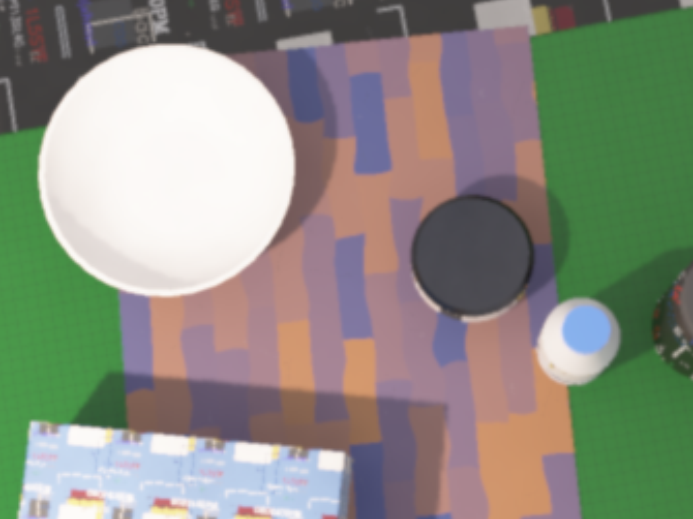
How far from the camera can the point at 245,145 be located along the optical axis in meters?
1.229

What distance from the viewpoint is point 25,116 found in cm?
206.7

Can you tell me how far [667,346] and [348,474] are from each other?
23.0 cm

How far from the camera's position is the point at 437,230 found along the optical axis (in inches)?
46.71

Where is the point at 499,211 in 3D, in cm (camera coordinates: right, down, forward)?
(10.5, -3.3, 118.6)

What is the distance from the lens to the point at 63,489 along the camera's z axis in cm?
111.0

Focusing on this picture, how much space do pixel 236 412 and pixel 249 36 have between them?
36.89 inches

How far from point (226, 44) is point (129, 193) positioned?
2.818 feet

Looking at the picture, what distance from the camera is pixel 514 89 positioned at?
4.053ft

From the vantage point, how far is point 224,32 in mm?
2071

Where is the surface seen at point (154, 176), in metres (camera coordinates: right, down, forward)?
(-0.137, -0.059, 1.236)

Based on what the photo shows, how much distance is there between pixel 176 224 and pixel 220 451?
0.639ft

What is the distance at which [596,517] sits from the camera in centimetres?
118.5

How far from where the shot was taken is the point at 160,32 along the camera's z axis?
6.808ft
